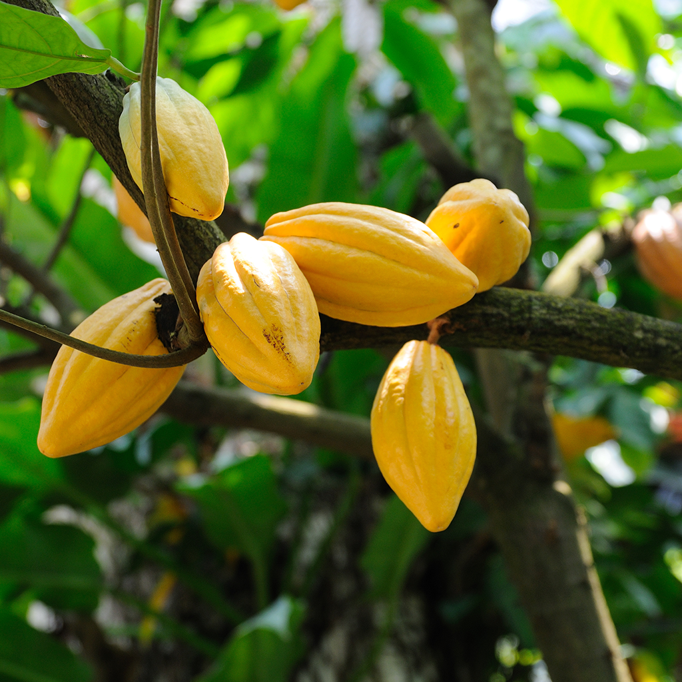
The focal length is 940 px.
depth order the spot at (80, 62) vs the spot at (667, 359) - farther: the spot at (667, 359)
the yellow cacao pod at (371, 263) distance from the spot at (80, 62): 24.7 centimeters
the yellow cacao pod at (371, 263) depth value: 68.4 centimeters
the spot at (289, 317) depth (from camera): 65.5 centimeters
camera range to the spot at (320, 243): 69.3 centimeters
